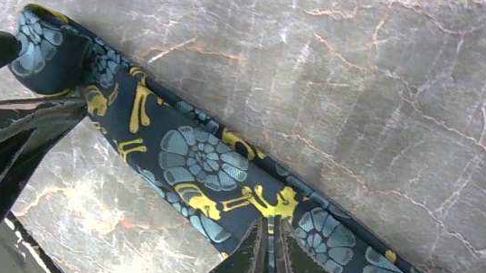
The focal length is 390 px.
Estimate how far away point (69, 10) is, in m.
0.236
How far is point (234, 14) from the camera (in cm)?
18.1
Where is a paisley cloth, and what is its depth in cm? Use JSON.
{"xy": [214, 176], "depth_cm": 17.5}
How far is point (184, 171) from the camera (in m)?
0.181
